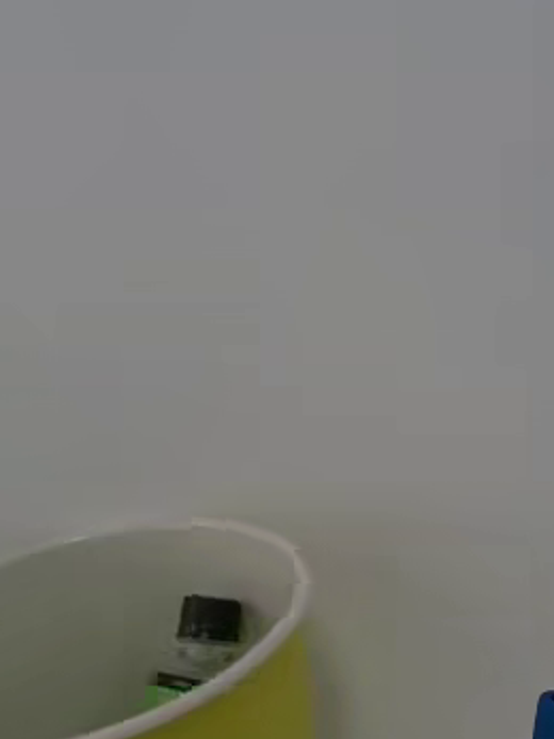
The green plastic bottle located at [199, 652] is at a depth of 41 cm.
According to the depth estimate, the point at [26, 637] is 42 cm from the camera.
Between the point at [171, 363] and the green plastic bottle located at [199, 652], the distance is 15 cm.
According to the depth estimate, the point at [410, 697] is 45 cm from the camera.
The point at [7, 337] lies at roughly 43 cm from the camera.
